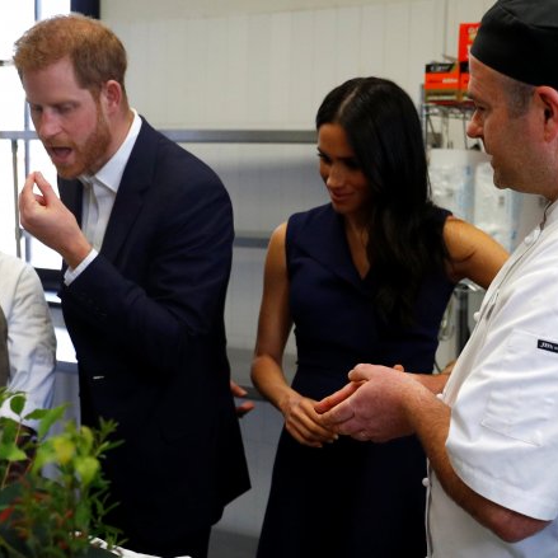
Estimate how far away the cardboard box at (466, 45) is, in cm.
265.8
